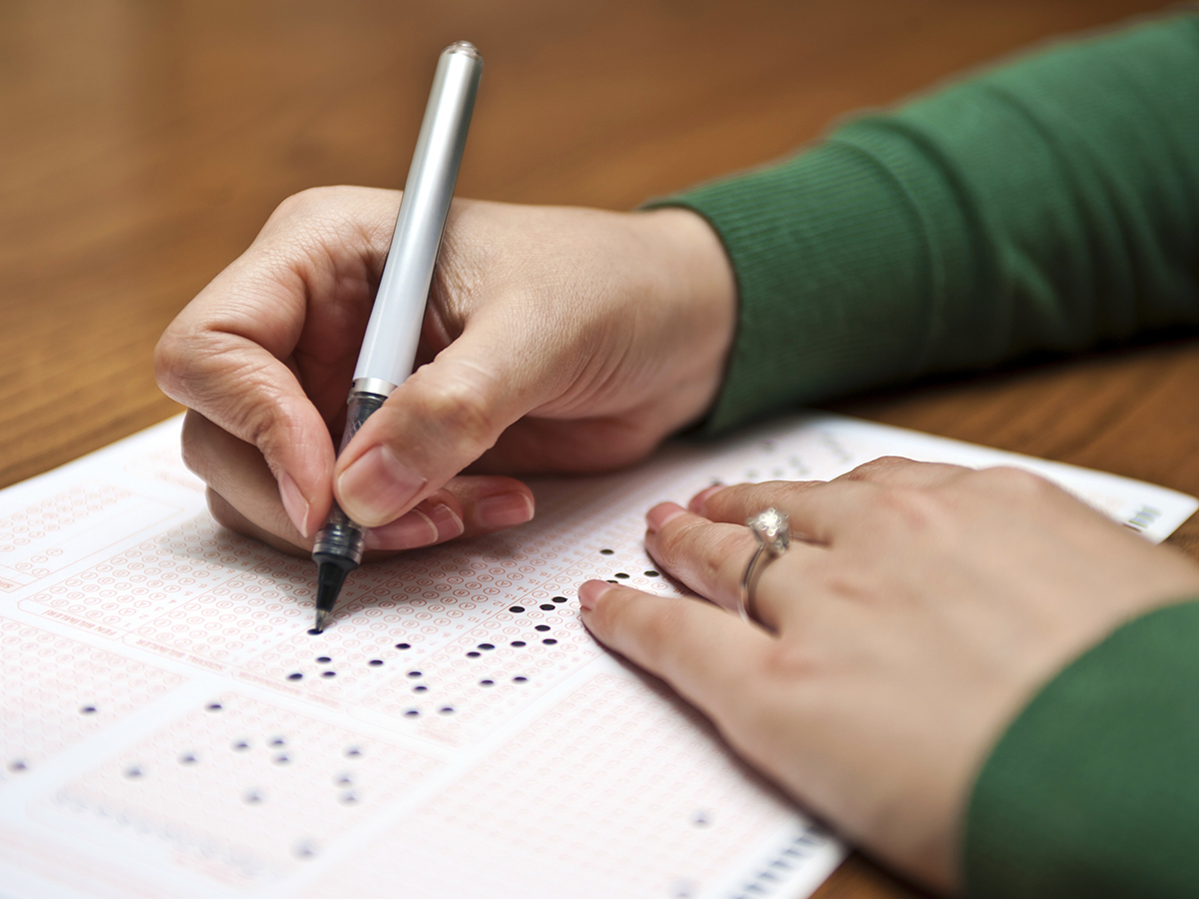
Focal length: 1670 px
object length the pen @ (403, 295): 13.4 cm.
the pen @ (403, 295) - width: 1.0 cm.
Distance (the silver ring @ (765, 551), the pen @ (403, 295)): 9.9 cm.
